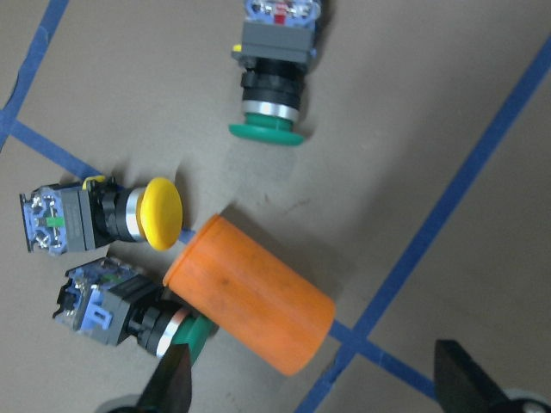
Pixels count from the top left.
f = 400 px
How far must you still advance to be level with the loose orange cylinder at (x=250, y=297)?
3.3 centimeters
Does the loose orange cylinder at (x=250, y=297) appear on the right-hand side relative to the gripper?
no
